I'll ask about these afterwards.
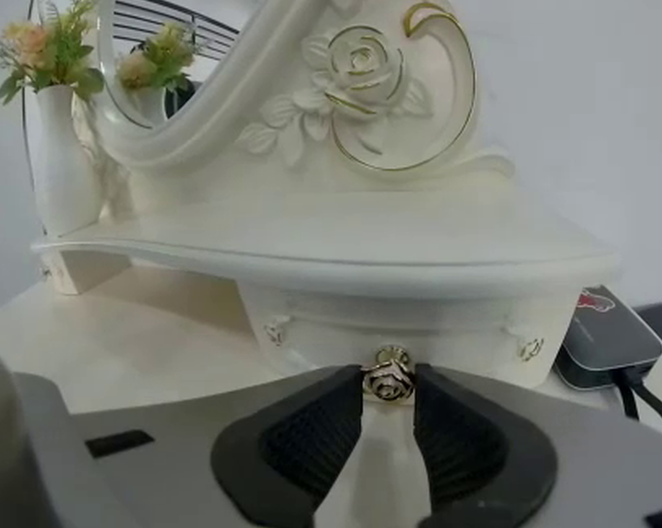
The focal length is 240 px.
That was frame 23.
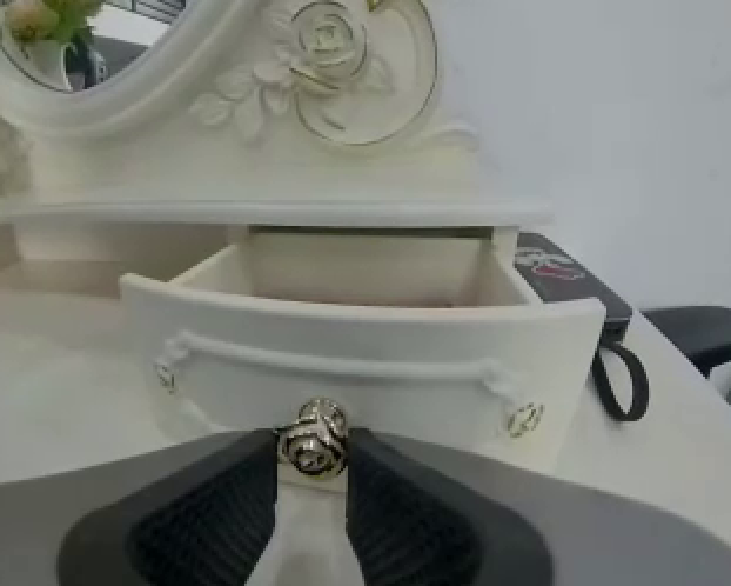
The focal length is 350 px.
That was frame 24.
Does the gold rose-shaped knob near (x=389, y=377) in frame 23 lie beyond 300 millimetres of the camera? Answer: No.
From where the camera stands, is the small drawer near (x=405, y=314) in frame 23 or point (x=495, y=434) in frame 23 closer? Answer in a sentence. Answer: The nearer one is point (x=495, y=434) in frame 23.
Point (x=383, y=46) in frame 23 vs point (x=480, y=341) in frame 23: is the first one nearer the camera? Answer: No.
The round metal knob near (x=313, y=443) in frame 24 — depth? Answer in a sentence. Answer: The camera is 106 millimetres from the round metal knob near (x=313, y=443) in frame 24.
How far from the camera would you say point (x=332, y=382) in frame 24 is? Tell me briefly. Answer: Maybe 114 millimetres.
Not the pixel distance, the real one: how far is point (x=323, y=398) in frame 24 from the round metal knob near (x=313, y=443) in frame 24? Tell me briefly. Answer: ~15 millimetres
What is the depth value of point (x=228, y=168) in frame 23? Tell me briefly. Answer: Around 240 millimetres.
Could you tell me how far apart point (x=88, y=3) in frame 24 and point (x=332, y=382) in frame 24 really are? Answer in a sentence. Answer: The distance is about 568 millimetres.
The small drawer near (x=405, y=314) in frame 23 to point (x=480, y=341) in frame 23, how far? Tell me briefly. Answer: Just about 38 millimetres.
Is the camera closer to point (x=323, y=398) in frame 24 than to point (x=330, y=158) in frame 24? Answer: Yes.
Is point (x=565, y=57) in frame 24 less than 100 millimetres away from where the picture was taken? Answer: No.
